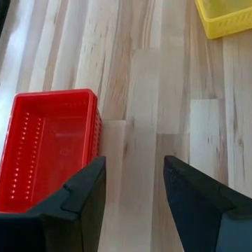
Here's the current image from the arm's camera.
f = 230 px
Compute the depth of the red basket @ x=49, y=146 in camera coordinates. about 33.5 cm
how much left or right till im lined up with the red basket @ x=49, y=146 left: 11.1 cm
